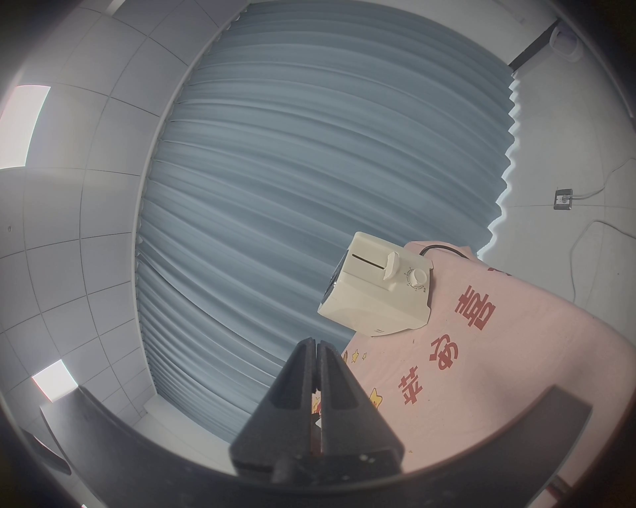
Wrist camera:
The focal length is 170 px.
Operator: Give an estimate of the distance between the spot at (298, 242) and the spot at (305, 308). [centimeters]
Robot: 41.9
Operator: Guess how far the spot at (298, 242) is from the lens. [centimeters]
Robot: 99.1
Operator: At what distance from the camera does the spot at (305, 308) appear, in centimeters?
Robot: 106.2
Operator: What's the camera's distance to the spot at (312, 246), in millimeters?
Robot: 982
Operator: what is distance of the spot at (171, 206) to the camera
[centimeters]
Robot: 112.2
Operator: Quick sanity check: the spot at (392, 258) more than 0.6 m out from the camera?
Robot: no
